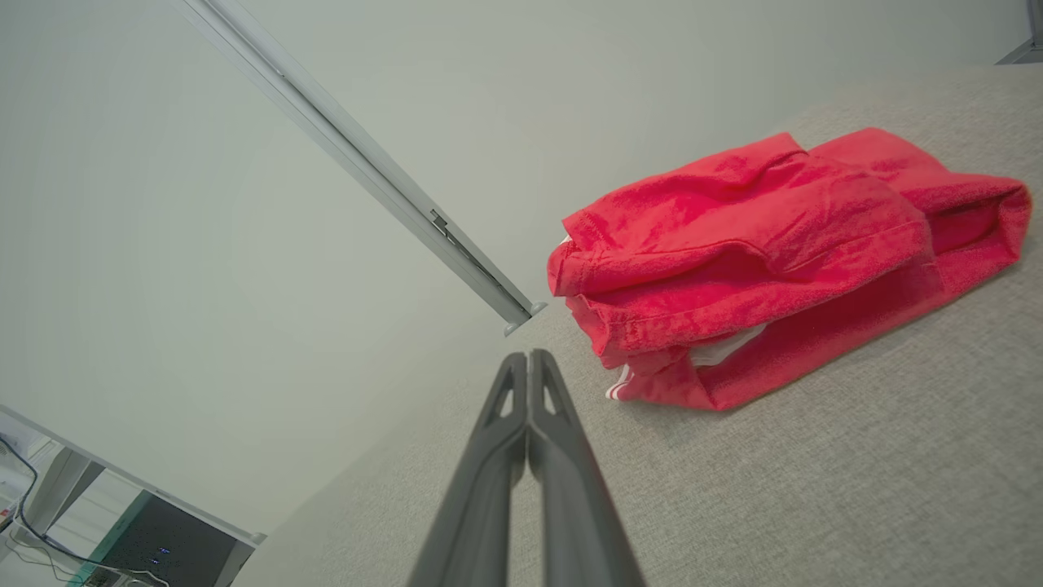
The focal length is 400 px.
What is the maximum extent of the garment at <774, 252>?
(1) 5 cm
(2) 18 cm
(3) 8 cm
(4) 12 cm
(2)

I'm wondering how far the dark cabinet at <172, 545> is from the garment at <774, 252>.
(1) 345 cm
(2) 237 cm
(2)

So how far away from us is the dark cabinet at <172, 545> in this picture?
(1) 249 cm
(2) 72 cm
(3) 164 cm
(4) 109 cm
(3)

